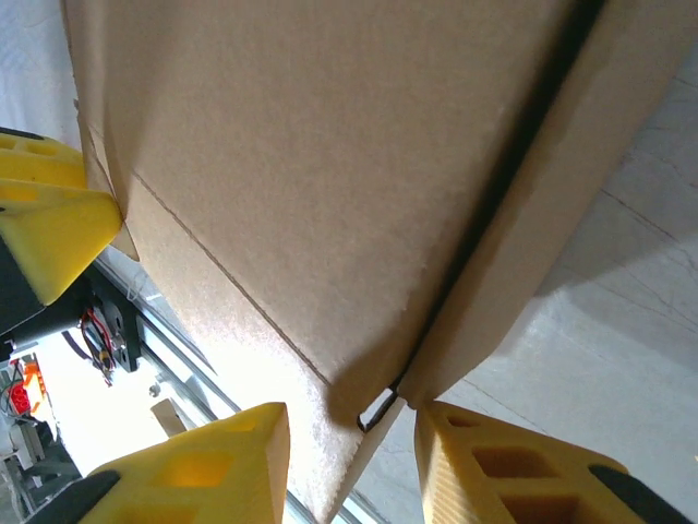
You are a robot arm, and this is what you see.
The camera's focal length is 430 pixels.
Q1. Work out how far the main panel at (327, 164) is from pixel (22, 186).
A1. The distance is about 12.3 centimeters.

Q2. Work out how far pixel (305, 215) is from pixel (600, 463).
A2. The distance is about 6.1 centimeters.

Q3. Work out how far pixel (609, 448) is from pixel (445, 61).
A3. The distance is about 11.1 centimeters.

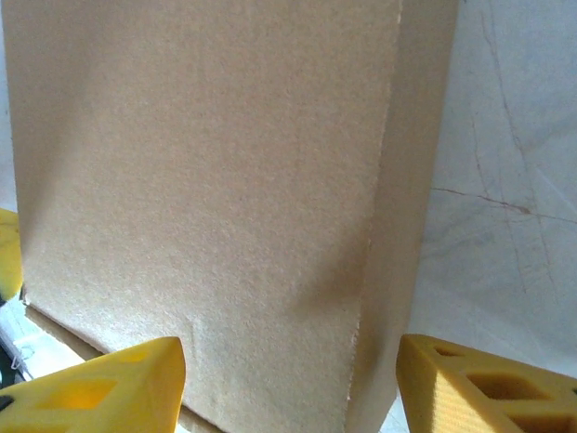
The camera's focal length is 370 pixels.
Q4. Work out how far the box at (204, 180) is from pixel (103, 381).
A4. The distance is about 4.9 centimeters.

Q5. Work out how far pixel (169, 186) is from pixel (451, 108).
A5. The distance is about 8.3 centimeters.

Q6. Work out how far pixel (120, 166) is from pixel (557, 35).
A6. The distance is about 12.3 centimeters.

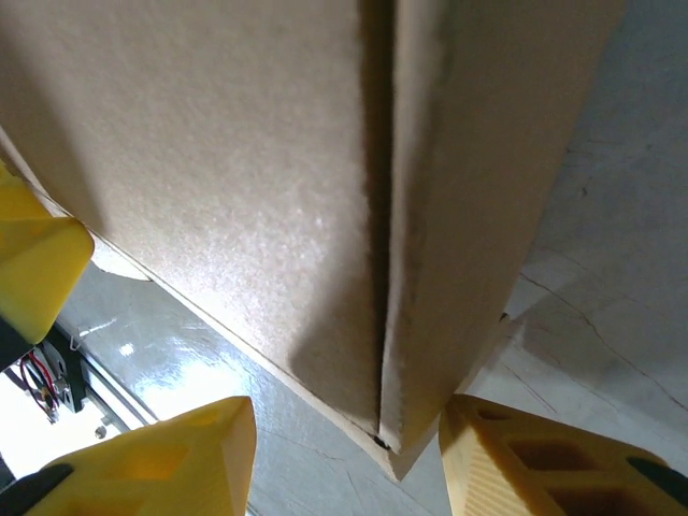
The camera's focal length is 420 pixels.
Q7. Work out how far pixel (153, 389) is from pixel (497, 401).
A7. The distance is about 21.1 centimeters.

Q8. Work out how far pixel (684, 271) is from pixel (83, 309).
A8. The distance is about 31.1 centimeters.

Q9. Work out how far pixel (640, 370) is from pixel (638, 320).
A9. The distance is about 1.2 centimeters.

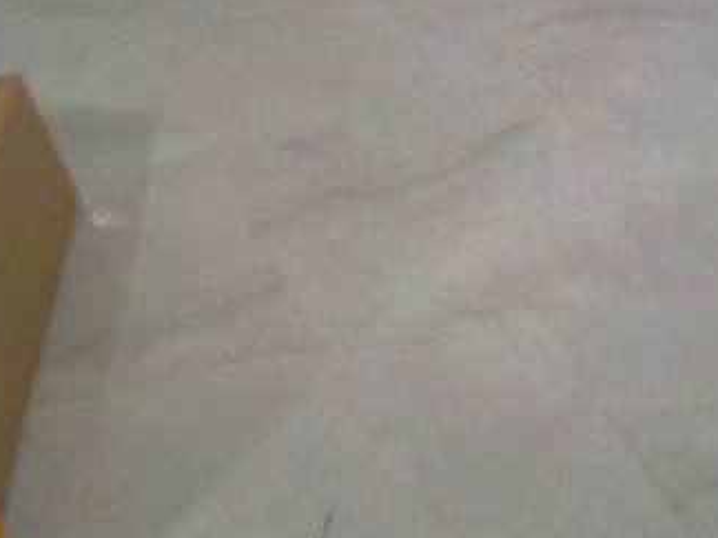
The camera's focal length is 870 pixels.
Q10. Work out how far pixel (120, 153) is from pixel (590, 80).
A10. The distance is about 15.8 centimeters.

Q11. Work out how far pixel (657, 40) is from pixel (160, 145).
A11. The distance is about 17.5 centimeters.

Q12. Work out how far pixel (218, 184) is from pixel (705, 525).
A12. The distance is about 16.8 centimeters.

